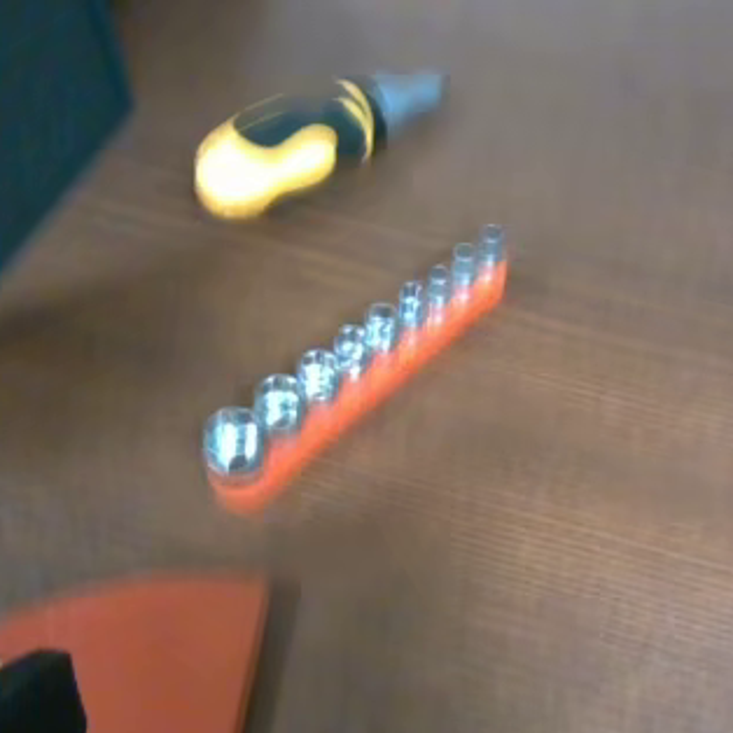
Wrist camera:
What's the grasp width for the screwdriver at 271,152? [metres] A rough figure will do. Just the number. 0.03
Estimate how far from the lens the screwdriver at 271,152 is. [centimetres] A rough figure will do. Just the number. 25
